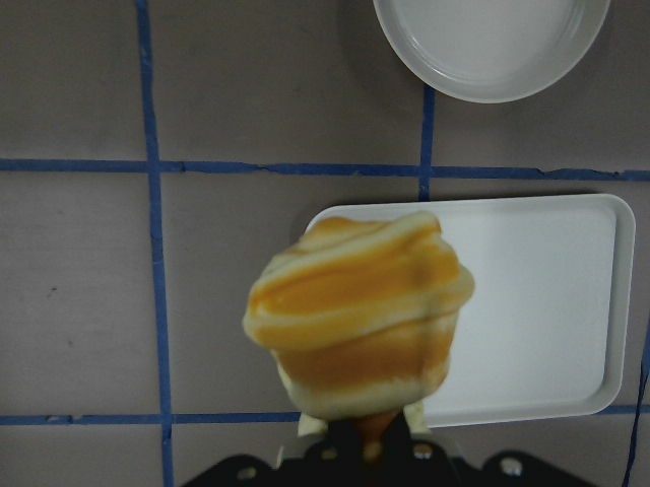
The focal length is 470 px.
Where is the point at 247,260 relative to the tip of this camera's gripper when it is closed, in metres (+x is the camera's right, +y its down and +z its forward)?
(-0.084, -0.043, 0.268)

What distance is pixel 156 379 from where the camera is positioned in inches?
17.52

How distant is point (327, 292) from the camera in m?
0.12

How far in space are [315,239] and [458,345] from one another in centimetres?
36.1

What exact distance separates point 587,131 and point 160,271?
15.89 inches

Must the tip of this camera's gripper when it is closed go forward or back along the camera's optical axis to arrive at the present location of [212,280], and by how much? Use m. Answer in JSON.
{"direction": "forward", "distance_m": 0.270}

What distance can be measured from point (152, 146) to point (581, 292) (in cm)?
41.7

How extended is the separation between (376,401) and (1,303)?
0.43 m

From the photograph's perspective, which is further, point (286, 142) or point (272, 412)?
point (272, 412)

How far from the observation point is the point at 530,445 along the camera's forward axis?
484mm

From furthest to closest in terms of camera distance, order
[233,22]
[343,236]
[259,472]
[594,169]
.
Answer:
[594,169] > [233,22] > [343,236] > [259,472]

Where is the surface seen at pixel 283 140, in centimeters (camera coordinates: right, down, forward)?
(-3.7, -8.9, 40.9)

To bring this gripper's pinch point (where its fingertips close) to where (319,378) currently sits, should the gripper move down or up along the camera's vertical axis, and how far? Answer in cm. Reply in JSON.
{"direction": "up", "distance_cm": 2.2}

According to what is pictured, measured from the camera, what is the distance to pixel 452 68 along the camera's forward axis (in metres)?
0.40

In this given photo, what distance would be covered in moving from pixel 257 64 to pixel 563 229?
313mm

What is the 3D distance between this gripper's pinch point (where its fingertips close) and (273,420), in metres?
0.33

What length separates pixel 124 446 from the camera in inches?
17.98

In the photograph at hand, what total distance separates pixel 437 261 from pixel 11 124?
0.41m

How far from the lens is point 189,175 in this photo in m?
0.41

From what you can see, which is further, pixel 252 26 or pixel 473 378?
pixel 473 378

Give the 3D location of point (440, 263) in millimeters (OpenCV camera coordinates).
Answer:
(31, 5, 128)

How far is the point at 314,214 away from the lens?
1.388 feet

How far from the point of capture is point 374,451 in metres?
0.13

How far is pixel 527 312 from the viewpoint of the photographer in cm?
45.3

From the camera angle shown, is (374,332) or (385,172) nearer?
(374,332)

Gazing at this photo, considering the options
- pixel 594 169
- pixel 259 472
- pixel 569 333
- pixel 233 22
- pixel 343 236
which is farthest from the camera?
pixel 569 333

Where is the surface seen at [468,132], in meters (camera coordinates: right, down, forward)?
(0.125, -0.098, 0.418)
